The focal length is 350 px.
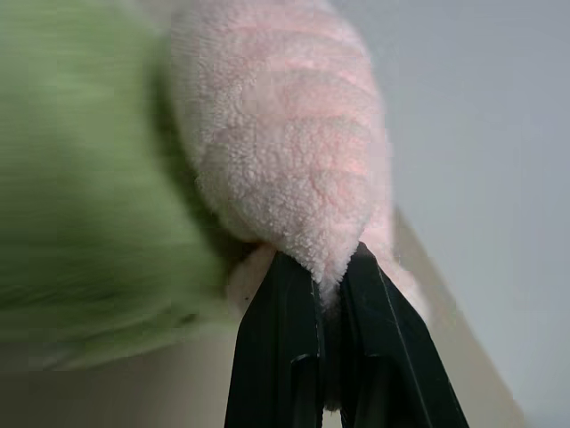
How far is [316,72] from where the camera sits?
0.284ft

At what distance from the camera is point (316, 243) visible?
0.231 feet

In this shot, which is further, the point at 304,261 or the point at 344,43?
the point at 344,43

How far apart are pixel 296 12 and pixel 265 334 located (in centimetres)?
8.6

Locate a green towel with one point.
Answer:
[80,186]

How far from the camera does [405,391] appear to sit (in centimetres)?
5.8

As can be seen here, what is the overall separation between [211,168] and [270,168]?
0.015 metres

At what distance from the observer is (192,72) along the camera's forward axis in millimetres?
86

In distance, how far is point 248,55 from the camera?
85mm

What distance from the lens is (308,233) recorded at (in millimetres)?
71

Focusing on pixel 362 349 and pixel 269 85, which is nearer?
pixel 362 349

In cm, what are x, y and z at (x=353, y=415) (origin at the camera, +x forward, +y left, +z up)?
(6.5, -1.3, -3.7)

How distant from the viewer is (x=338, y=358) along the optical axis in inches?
2.80

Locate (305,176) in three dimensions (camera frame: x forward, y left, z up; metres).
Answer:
(0.073, -0.004, 0.008)

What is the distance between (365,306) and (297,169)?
0.030 metres

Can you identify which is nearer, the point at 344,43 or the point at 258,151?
the point at 258,151

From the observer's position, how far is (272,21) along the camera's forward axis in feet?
0.301
